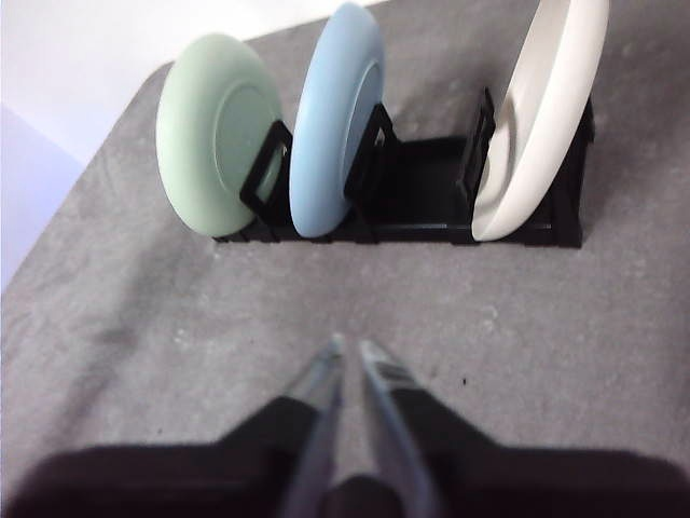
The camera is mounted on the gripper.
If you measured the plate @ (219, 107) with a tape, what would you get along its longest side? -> About 7.2 in.
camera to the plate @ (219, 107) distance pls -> About 17.3 in.
